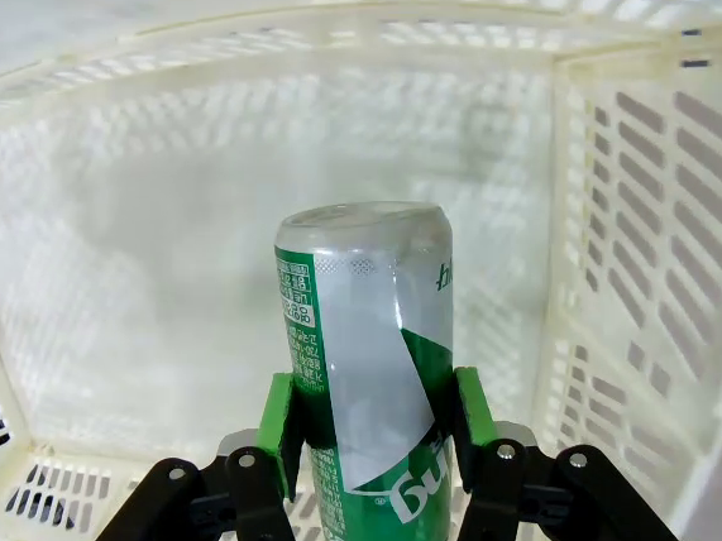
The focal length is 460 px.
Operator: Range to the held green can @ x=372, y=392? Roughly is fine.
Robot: Approx. 12 cm.
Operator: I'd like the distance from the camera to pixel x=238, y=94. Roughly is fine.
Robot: Approx. 20 cm.
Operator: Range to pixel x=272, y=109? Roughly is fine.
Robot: Approx. 20 cm.
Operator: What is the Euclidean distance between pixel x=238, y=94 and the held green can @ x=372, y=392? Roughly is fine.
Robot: Approx. 15 cm.
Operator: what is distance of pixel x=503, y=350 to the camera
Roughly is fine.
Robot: Approx. 24 cm.
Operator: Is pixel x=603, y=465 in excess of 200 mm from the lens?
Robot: No.
